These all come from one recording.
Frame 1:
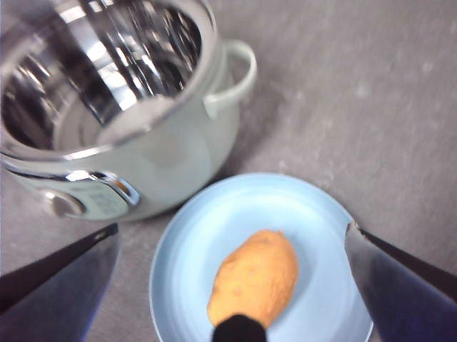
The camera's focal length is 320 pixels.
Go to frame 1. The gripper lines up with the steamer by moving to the left.
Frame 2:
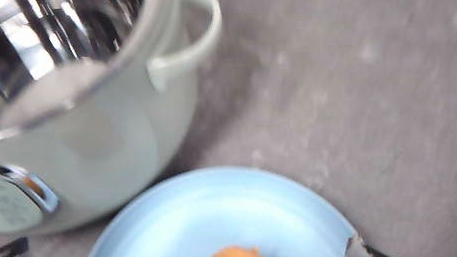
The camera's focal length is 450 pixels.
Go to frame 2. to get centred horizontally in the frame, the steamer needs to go right.
